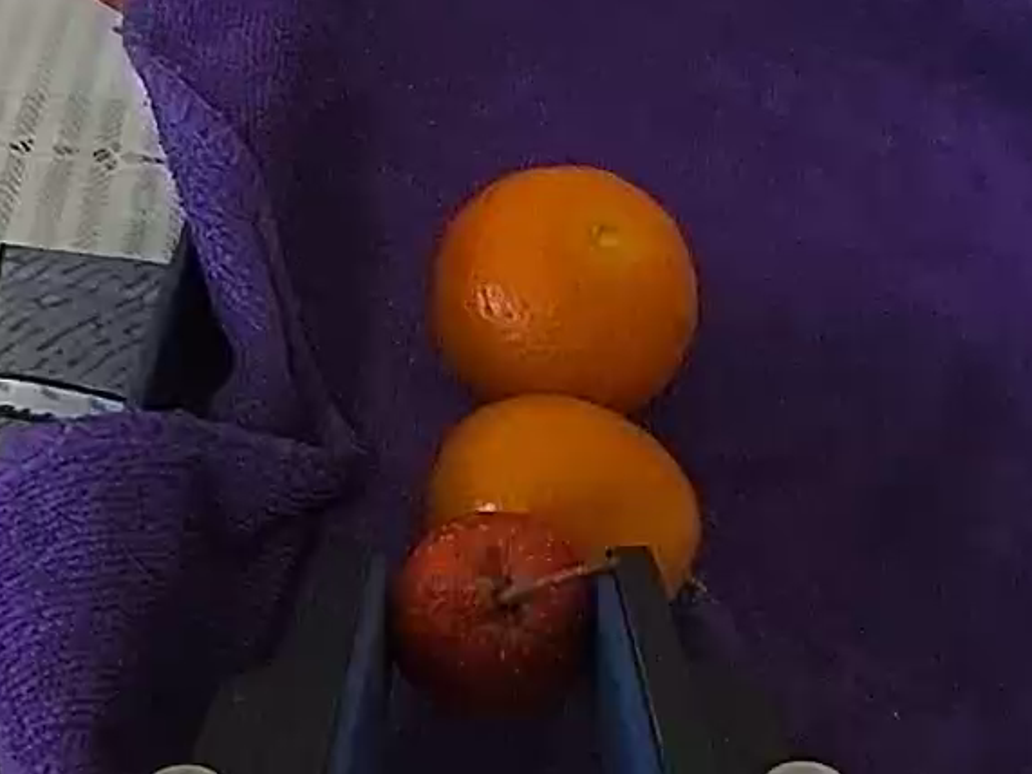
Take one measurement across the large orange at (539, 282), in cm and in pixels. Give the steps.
True size ≈ 3.8 cm
Edges: (434, 271), (696, 299)
Apparent size = √((696 − 434)² + (299 − 271)²) = 263 px
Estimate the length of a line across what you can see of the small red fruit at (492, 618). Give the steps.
True size ≈ 2.1 cm
Edges: (492, 512), (492, 713)
Apparent size = 713 − 512 = 201 px
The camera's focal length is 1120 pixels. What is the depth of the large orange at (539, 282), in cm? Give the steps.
Depth = focal length × true size / apparent size = 1120 × 3.8 / 263 = 16.2 cm
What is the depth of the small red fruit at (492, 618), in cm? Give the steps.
Depth = focal length × true size / apparent size = 1120 × 2.1 / 201 = 11.7 cm
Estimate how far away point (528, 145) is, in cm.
19.9
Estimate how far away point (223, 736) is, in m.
0.084
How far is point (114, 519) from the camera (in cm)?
11.1
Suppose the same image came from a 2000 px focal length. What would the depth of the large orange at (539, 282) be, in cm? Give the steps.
Depth = focal length × true size / apparent size = 2000 × 3.8 / 263 = 28.9 cm
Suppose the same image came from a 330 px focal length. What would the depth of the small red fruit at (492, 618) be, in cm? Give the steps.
Depth = focal length × true size / apparent size = 330 × 2.1 / 201 = 3.4 cm
